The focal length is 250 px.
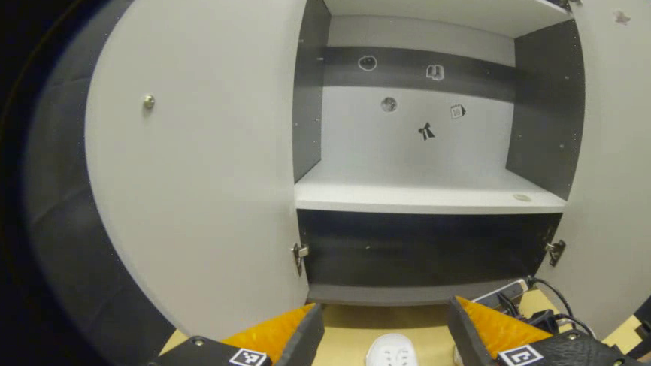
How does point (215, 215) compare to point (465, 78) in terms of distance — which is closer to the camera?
point (215, 215)

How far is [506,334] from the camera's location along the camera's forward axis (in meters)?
0.068

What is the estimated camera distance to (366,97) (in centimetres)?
53.7

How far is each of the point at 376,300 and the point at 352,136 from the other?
42.3 cm

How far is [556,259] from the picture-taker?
0.279 meters

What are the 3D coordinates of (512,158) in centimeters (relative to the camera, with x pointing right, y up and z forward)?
(47.7, 7.5, 48.2)

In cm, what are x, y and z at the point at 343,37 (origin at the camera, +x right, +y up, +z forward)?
(2.3, 40.7, 49.6)

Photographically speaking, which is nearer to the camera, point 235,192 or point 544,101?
point 235,192

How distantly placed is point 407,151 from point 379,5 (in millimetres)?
430

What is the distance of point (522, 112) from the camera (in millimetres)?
427

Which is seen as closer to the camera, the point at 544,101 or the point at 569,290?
the point at 569,290

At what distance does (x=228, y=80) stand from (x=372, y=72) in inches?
16.81

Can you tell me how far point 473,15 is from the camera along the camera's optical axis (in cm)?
35.3

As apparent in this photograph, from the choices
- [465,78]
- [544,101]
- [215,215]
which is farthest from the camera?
[465,78]

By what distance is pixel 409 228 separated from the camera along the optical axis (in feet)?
1.908

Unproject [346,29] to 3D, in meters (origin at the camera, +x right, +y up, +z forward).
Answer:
(0.026, 0.434, 0.487)

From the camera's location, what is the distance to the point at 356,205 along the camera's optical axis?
377 mm

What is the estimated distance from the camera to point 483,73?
441 mm

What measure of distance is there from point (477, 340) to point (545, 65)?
61.7cm

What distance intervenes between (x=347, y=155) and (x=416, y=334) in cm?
51.6

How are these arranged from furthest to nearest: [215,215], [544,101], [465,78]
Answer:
1. [465,78]
2. [544,101]
3. [215,215]

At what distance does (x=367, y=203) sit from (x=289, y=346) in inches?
11.81

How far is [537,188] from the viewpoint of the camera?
368 mm
